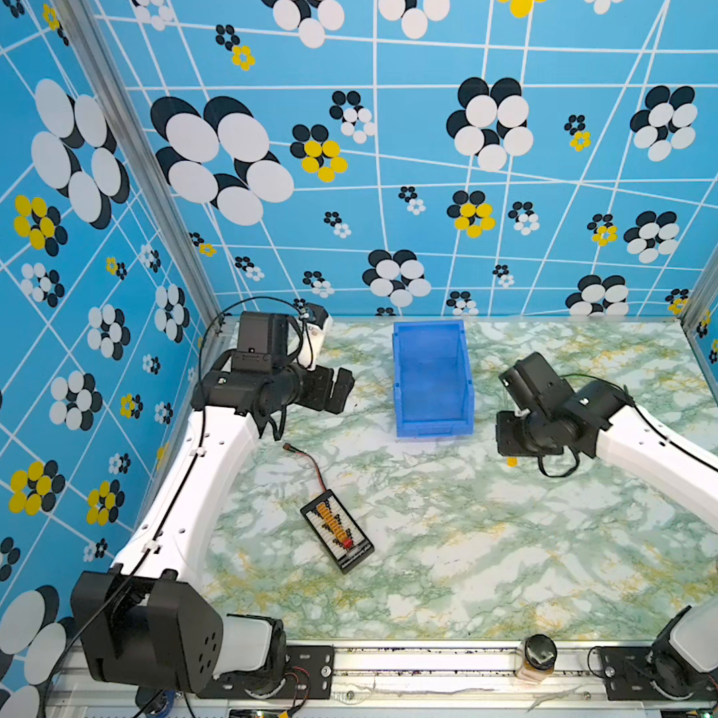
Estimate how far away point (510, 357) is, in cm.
115.1
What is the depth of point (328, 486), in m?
0.950
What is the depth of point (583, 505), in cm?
92.3
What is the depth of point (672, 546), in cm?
87.3
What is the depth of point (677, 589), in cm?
82.8
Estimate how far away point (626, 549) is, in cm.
86.8
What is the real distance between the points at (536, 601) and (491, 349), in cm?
55.4
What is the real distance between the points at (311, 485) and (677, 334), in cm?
92.0
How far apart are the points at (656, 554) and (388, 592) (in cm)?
46.9
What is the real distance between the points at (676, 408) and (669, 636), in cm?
53.1
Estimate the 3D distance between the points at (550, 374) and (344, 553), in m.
0.484
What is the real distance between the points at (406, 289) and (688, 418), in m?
0.689
